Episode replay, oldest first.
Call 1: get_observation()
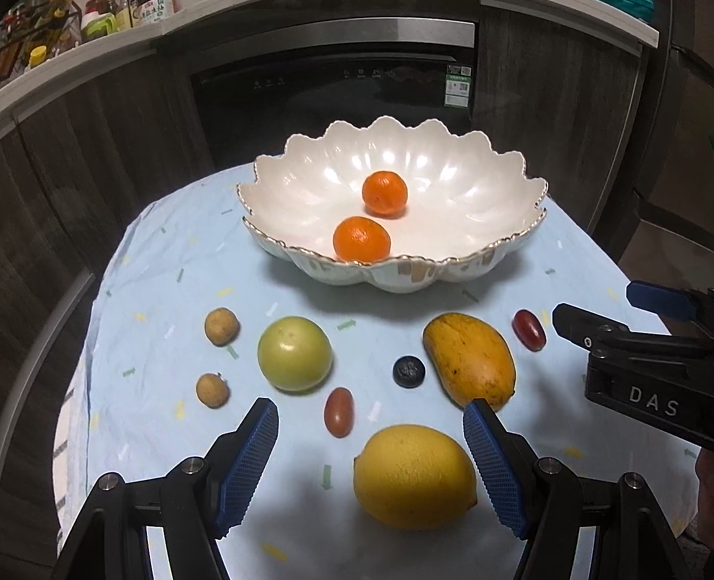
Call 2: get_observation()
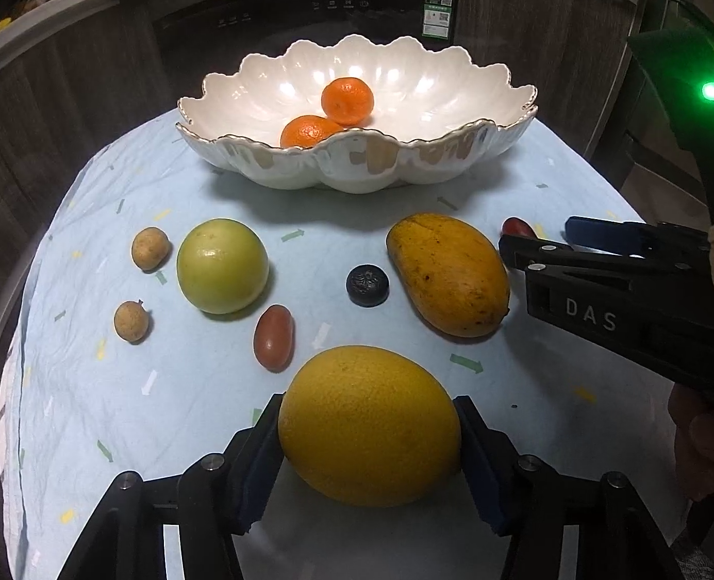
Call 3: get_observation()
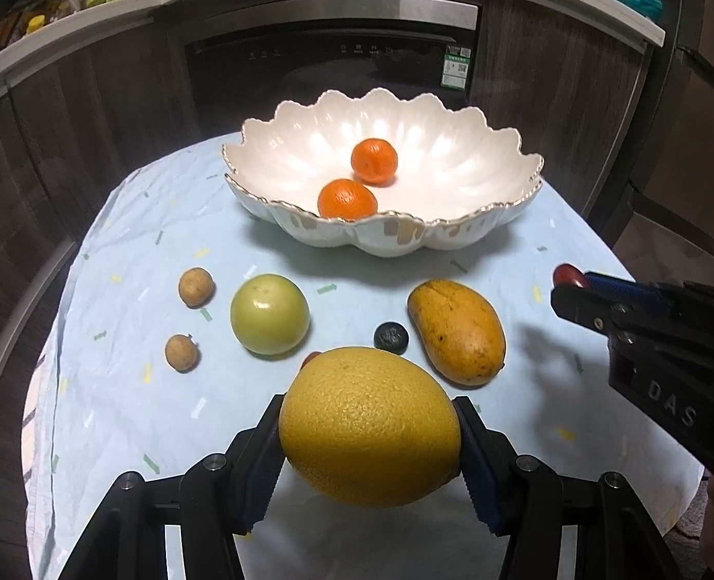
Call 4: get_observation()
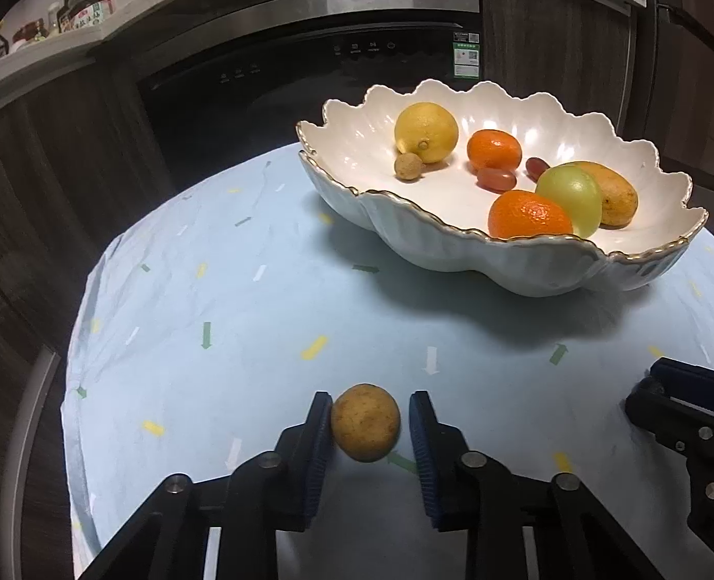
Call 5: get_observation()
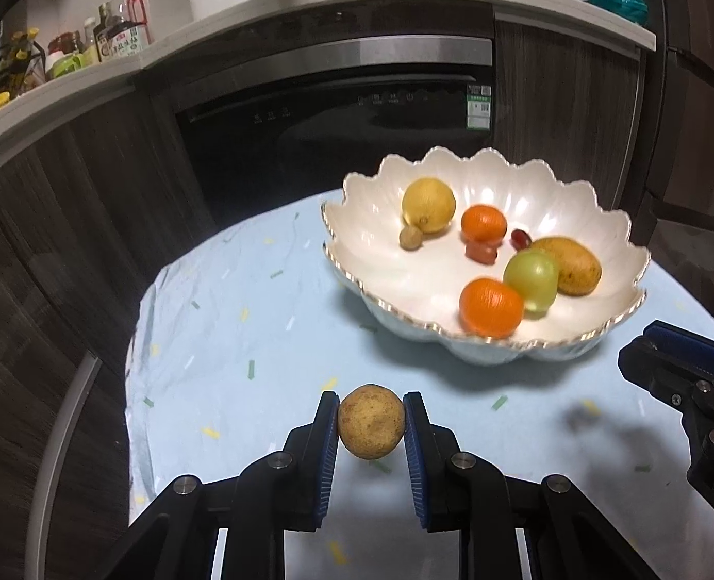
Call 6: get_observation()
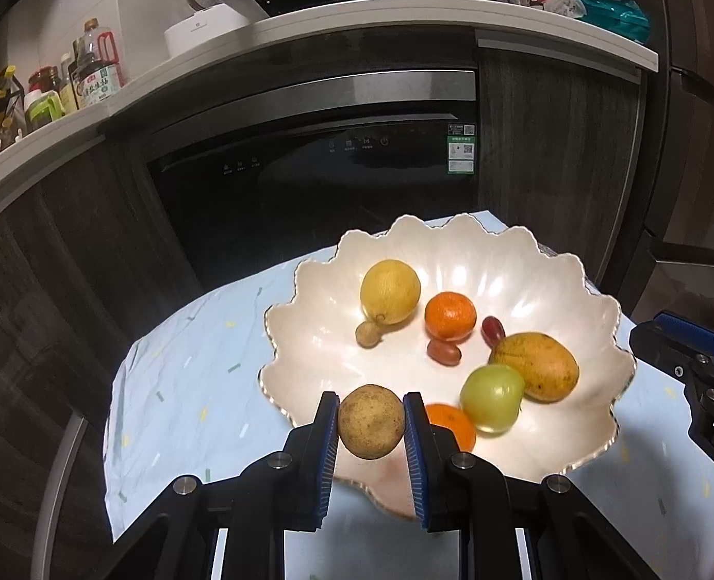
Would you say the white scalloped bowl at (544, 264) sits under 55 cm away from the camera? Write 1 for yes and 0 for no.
1
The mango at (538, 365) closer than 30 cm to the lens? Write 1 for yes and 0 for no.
1
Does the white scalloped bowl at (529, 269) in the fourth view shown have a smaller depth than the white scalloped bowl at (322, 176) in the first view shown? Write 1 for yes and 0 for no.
1
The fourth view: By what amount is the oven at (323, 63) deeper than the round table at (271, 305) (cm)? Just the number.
23.4
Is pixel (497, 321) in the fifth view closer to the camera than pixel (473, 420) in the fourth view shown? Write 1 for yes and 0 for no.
0
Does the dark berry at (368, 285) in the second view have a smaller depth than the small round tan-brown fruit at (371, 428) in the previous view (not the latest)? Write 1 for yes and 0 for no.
0
